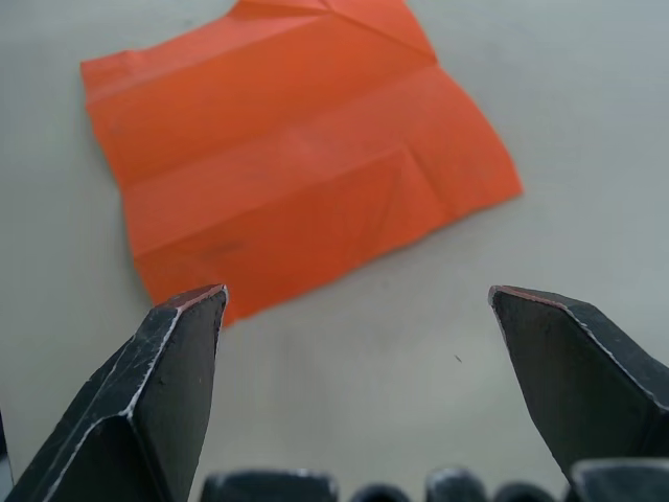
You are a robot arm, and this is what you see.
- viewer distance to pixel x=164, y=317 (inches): 3
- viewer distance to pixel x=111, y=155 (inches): 7
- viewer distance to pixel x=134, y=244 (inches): 6
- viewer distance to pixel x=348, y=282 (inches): 6
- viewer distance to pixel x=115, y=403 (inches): 2
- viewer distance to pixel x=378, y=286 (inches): 6
